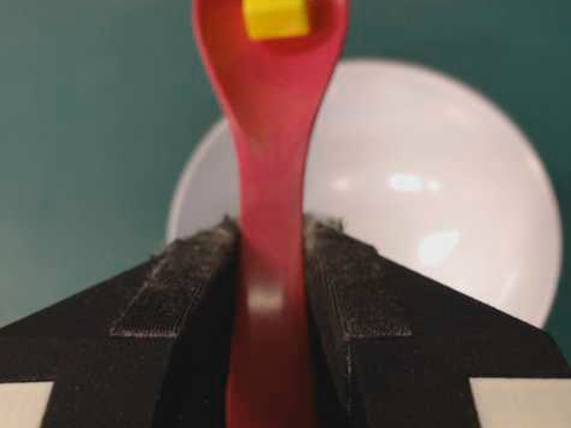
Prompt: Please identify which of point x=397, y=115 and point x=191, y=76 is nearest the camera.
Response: point x=397, y=115

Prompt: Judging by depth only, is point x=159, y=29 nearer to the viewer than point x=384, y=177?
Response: nope

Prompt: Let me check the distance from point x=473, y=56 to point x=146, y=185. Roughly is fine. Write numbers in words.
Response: one hundred seventy-eight millimetres

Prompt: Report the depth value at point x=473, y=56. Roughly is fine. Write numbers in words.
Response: four hundred one millimetres

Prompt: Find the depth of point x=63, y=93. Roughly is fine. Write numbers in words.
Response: four hundred fifteen millimetres

